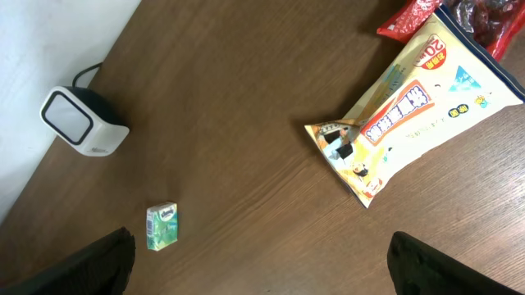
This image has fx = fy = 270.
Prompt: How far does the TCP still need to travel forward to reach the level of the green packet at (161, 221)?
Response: Roughly 29.8 cm.

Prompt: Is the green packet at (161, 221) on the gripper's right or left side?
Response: Confirmed: left.

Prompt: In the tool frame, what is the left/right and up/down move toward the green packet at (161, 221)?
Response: The gripper should go 17.7 cm to the left and 24.3 cm down.

